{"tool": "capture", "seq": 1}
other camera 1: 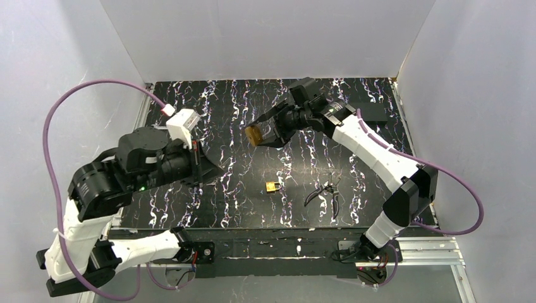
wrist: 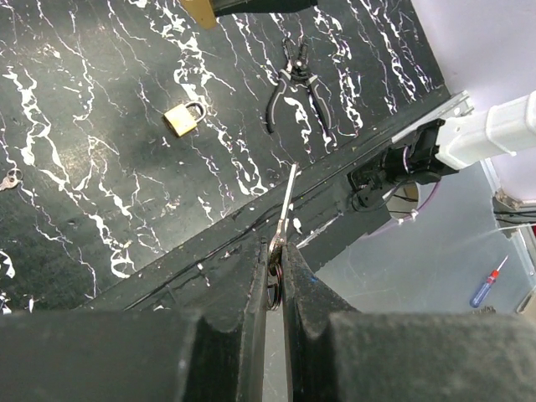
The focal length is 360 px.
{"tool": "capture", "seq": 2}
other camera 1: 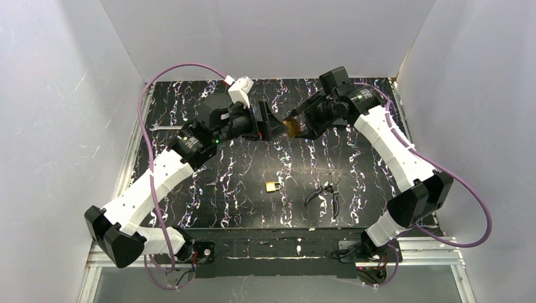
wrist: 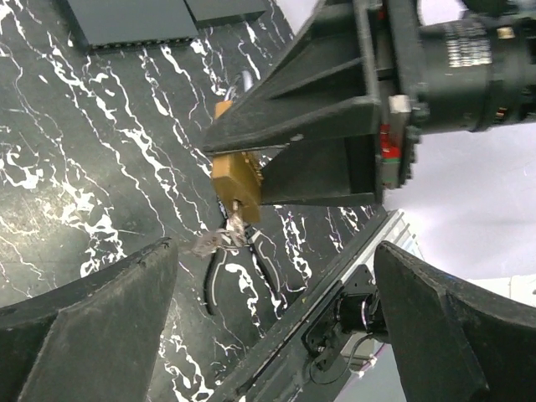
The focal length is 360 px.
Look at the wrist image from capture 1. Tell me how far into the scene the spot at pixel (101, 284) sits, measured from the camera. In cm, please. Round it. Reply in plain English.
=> Looks like 45 cm.
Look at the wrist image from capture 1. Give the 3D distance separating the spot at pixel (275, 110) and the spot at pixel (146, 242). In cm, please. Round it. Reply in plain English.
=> Close to 28 cm.
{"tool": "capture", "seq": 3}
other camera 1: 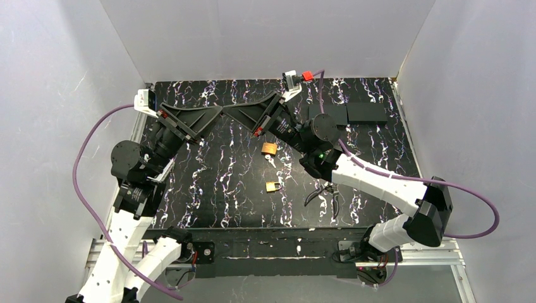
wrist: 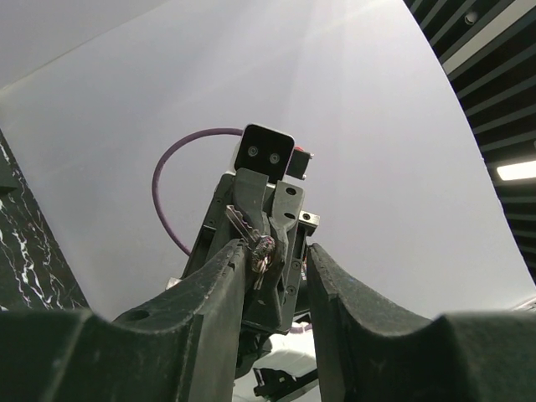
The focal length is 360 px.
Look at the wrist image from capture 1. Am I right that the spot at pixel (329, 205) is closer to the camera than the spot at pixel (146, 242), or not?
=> no
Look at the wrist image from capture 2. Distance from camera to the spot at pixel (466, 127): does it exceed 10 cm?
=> yes
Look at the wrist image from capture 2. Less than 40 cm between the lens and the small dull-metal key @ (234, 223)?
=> yes
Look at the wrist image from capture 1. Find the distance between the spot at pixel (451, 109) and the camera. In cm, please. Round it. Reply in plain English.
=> Approximately 77 cm.
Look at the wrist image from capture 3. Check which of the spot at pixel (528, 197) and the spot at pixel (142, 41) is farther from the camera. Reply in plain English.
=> The spot at pixel (528, 197), it's more distant.
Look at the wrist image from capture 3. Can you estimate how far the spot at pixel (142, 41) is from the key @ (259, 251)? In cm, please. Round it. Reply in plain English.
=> They're about 88 cm apart.
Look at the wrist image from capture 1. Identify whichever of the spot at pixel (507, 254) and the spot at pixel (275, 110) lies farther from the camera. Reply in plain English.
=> The spot at pixel (507, 254), it's more distant.
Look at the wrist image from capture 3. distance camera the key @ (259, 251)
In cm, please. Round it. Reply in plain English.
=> About 14 cm from the camera.
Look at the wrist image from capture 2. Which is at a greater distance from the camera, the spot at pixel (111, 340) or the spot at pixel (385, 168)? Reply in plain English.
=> The spot at pixel (385, 168) lies farther out.
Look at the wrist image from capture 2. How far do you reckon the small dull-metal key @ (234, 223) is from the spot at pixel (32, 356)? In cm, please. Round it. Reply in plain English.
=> They're about 14 cm apart.
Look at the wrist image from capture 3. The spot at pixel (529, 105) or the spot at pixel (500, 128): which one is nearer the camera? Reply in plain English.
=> That would be the spot at pixel (529, 105).
